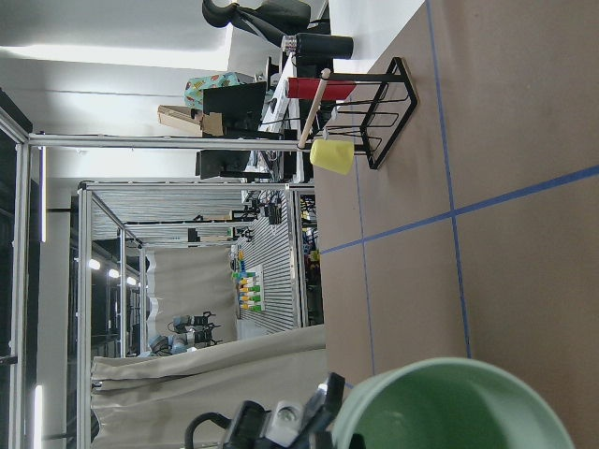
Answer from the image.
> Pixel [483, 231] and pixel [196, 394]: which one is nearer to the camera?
pixel [483, 231]
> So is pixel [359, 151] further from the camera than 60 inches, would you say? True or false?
false
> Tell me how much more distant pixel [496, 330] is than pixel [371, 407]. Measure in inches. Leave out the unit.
16.4
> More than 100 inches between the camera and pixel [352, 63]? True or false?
false
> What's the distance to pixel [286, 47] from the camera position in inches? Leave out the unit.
54.5
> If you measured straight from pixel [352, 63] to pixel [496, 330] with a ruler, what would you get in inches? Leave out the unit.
41.4
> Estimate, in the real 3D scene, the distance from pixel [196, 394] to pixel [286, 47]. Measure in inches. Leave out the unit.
57.7
